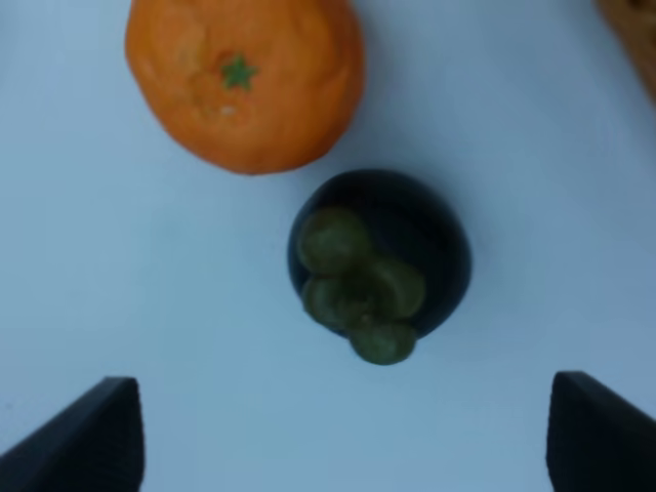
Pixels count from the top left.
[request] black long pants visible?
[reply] Nope
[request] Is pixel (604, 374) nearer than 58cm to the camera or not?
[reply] Yep
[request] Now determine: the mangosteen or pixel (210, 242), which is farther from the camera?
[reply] Pixel (210, 242)
